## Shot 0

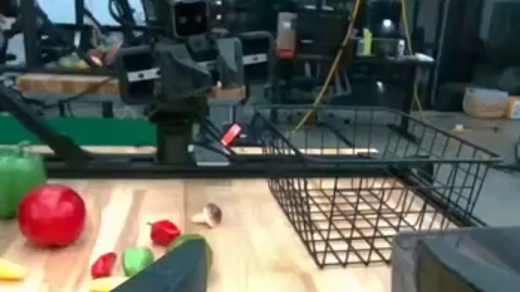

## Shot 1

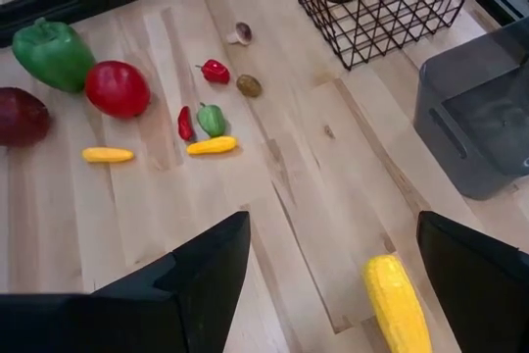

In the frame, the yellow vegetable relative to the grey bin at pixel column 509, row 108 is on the left.
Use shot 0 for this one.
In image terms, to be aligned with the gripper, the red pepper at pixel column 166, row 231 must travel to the right.
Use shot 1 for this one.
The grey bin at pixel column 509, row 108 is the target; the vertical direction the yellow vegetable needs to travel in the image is up.
